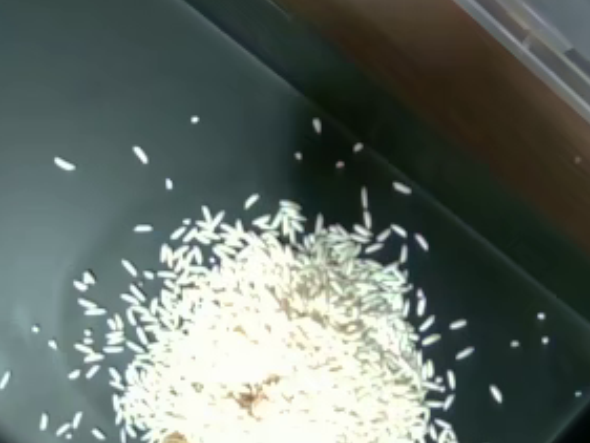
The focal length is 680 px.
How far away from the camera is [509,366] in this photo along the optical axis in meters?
0.23

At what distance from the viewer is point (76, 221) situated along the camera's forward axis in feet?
0.71

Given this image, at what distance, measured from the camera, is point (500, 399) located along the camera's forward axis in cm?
23.4

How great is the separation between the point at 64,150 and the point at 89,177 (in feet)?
0.04

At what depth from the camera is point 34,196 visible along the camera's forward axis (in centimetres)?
21.6

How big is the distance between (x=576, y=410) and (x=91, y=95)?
0.19 meters

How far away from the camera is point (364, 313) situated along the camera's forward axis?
22.5cm

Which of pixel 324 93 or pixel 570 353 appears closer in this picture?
pixel 324 93

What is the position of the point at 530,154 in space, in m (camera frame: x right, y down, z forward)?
(0.075, -0.021, 0.230)

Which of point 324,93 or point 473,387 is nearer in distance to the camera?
point 324,93

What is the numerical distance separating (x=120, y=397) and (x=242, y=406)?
0.136 ft

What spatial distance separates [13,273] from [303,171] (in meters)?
0.10

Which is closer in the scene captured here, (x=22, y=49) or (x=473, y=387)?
(x=22, y=49)

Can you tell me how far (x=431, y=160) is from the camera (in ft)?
0.68

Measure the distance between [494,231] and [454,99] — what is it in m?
0.04

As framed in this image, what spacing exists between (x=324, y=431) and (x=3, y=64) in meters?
0.16

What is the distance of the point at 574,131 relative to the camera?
0.23 metres

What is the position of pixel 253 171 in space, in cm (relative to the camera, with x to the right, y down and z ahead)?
(-1.4, -1.6, 22.0)

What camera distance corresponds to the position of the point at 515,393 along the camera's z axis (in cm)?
23.4

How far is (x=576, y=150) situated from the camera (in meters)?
0.23

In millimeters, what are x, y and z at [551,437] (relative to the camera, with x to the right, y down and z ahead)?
(87, 74, 237)
